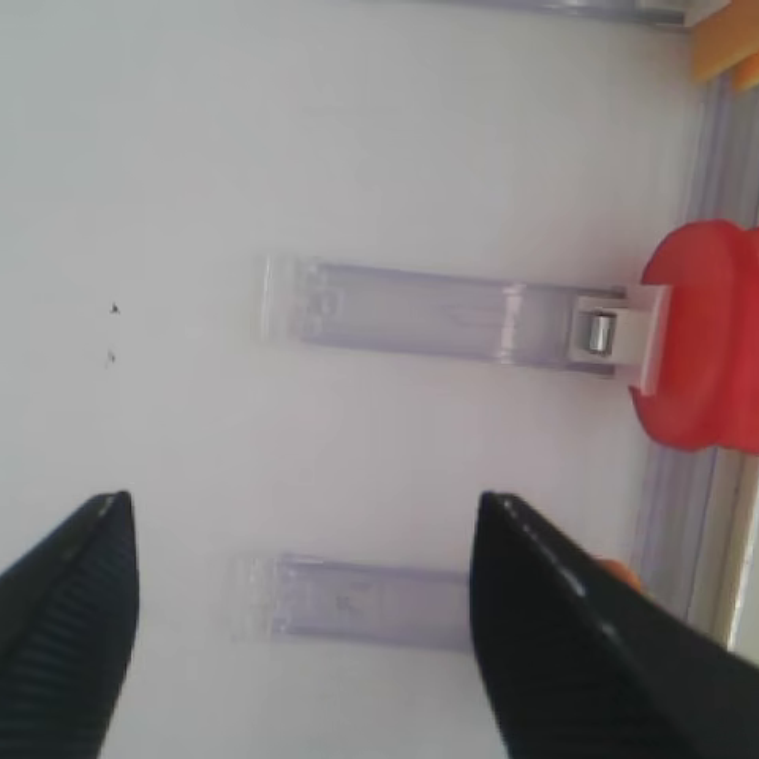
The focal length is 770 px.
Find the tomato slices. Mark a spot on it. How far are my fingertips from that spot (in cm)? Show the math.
Where the fingertips would meet: at (307, 522), depth ≈ 12.1 cm
Tomato slices: at (728, 339), depth ≈ 23.9 cm
Forward = object depth - fingertip depth = 23.9 - 12.1 = 11.8 cm
Right of the fingertips ≈ 13.0 cm
Down from the fingertips ≈ -2.9 cm
Distance = sqrt(forward^2 + right^2 + down^2) = sqrt(11.8^2 + 13.0^2 + (-2.9)^2) = 17.8 cm
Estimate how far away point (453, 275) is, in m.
0.318
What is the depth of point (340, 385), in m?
0.324
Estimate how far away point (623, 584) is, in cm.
8.8
